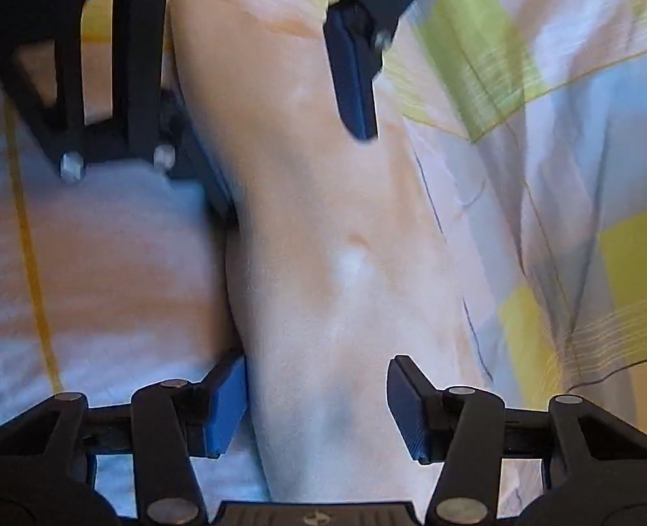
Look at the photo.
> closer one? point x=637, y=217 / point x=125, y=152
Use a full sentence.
Of point x=125, y=152 and point x=637, y=217, the one nearer the lens is point x=125, y=152.
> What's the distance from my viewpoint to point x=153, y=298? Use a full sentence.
Point x=153, y=298 appears at a camera distance of 142 millimeters.
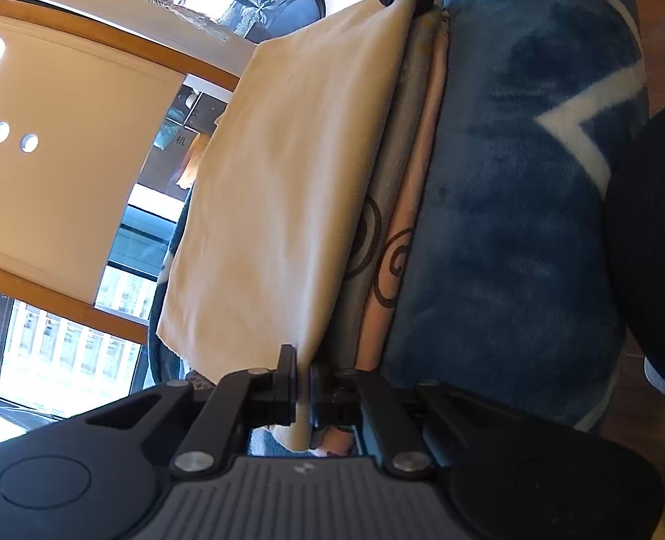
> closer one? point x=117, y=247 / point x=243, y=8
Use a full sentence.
Of point x=243, y=8 and point x=117, y=247, the one nearer the lens is point x=117, y=247.
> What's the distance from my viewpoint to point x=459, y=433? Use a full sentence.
Point x=459, y=433 appears at a camera distance of 67 millimeters.
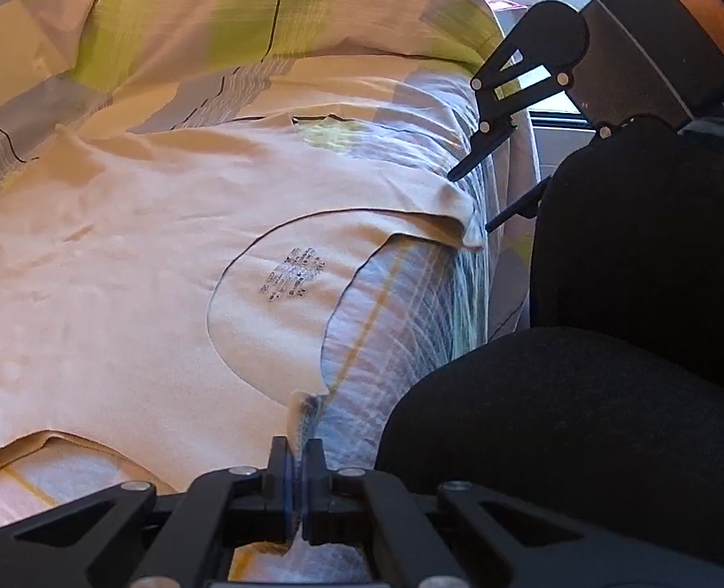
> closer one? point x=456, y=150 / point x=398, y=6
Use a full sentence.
Of point x=398, y=6 and point x=456, y=150, the one nearer the lens is point x=456, y=150.
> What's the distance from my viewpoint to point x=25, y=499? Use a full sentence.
Point x=25, y=499 appears at a camera distance of 172 millimeters.
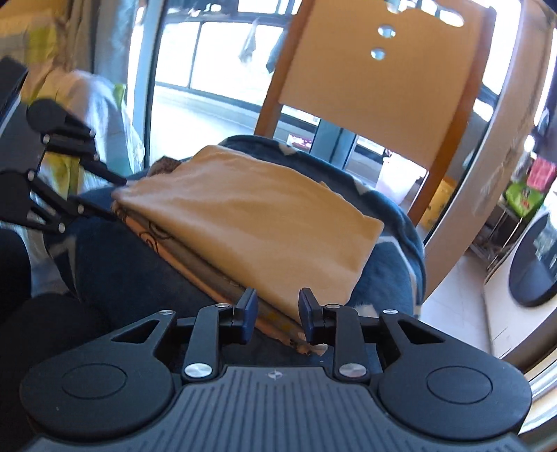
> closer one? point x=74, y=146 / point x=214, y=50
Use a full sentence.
Of point x=214, y=50 and point x=74, y=146, the one nearer the lens is point x=74, y=146.
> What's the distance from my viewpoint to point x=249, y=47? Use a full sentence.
Point x=249, y=47 appears at a camera distance of 1996 millimeters.
